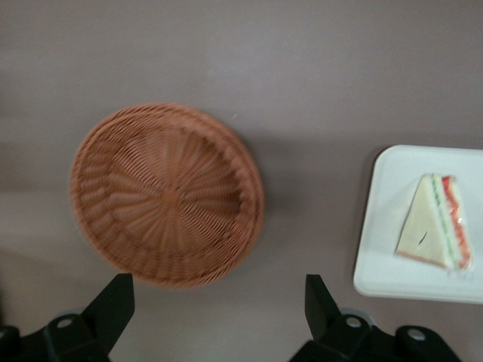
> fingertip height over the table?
Around 32.0 centimeters
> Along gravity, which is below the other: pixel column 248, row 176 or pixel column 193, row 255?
Pixel column 193, row 255
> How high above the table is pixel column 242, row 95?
Around 0.0 centimeters
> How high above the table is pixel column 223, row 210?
Around 1.6 centimeters
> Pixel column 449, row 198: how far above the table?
Around 2.3 centimeters
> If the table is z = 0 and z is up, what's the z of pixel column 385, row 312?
Around 0.0 centimeters
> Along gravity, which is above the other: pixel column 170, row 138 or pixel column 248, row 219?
Pixel column 248, row 219
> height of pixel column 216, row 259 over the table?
Around 3.7 centimeters
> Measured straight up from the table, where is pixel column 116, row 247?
Around 3.9 centimeters
